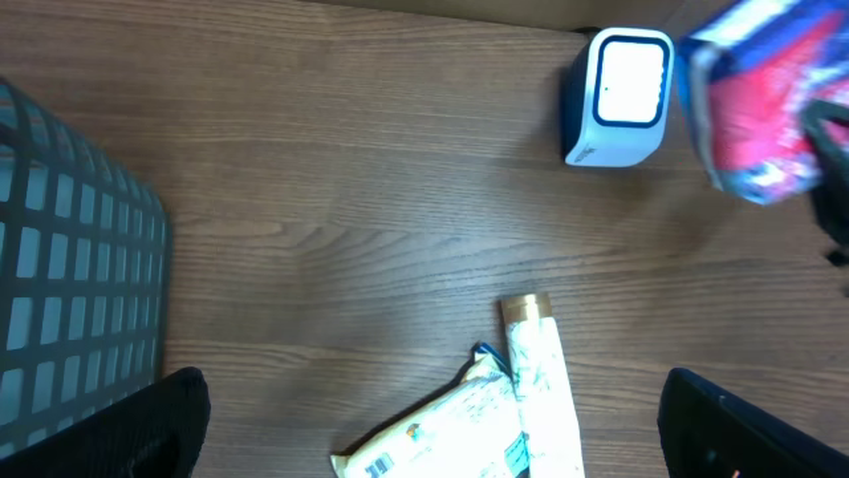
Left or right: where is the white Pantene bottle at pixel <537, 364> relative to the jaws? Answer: right
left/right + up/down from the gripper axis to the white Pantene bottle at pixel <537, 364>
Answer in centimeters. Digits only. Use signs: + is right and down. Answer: (10.5, 21.2)
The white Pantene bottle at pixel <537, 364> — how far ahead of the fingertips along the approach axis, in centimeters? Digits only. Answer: 24.2
